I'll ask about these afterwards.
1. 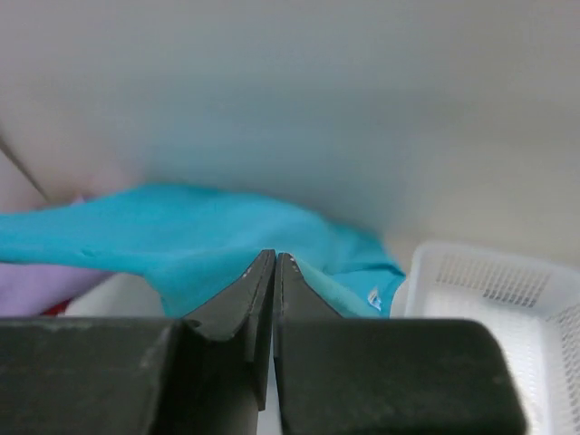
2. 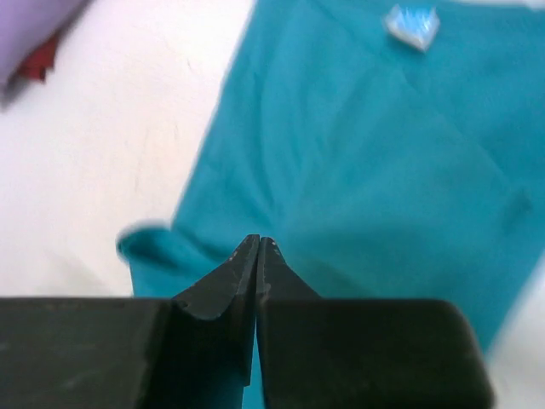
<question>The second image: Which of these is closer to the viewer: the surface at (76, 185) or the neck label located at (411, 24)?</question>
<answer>the neck label located at (411, 24)</answer>
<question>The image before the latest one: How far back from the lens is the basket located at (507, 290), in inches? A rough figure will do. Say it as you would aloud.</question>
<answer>twenty-three inches</answer>
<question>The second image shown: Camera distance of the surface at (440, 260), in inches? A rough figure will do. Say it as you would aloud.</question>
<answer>seven inches</answer>
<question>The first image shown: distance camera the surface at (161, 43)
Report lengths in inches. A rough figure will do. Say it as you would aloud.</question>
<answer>nineteen inches</answer>
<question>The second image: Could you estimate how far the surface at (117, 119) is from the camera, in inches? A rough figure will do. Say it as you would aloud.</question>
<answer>twelve inches</answer>
